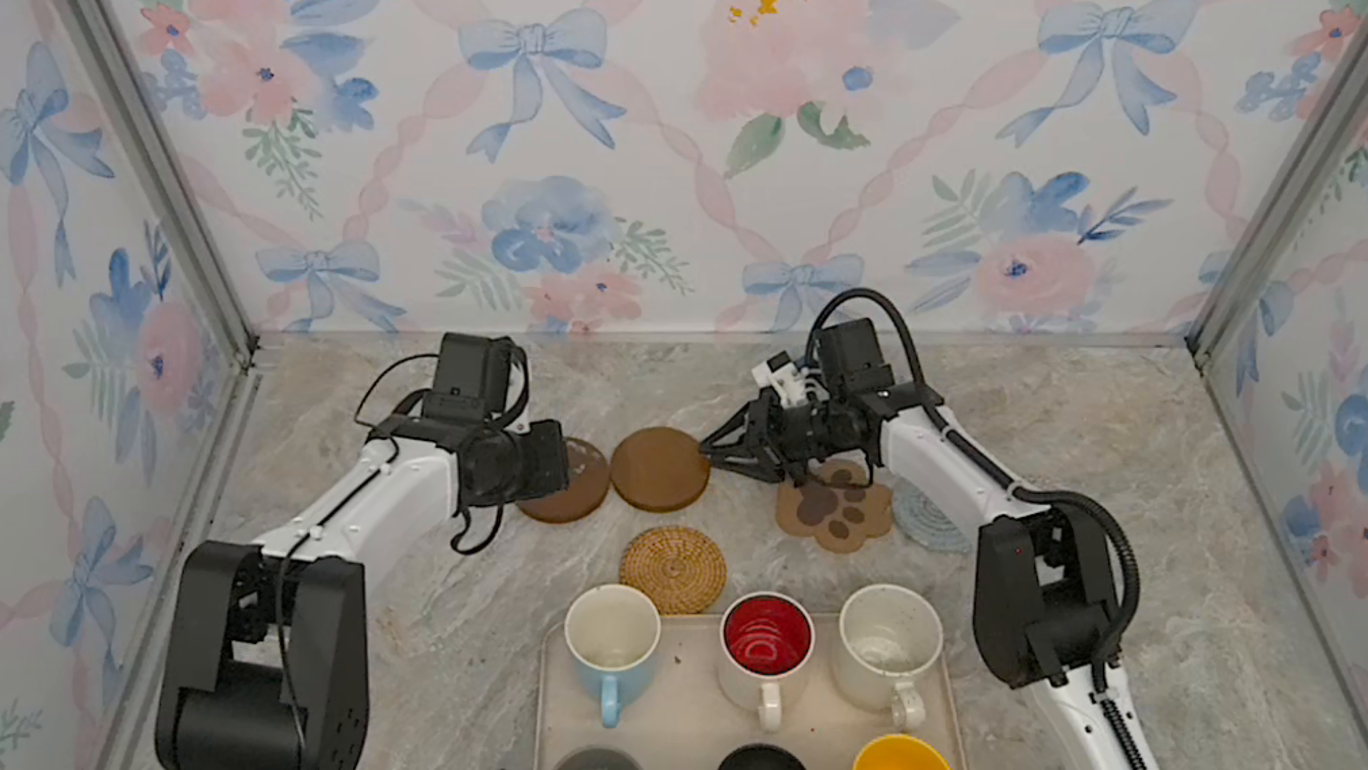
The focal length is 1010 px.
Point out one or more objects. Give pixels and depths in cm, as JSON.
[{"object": "rattan woven round coaster", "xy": [681, 570], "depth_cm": 102.2}, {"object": "white mug", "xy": [891, 633], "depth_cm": 93.5}, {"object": "beige serving tray", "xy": [682, 720], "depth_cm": 93.0}, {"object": "red mug", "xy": [766, 639], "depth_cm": 94.6}]
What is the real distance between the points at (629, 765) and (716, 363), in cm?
55.5
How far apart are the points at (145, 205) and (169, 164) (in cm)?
5.3
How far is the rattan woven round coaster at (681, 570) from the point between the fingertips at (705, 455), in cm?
14.7
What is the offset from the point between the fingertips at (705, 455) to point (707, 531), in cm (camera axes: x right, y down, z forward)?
-0.1, 7.9, -5.2
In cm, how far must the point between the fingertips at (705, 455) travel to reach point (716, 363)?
15.0
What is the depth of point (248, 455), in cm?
113.4
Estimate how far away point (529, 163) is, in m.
1.08
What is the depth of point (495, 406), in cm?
80.7
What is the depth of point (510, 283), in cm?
120.3
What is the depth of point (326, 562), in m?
0.53
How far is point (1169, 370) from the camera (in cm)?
120.6
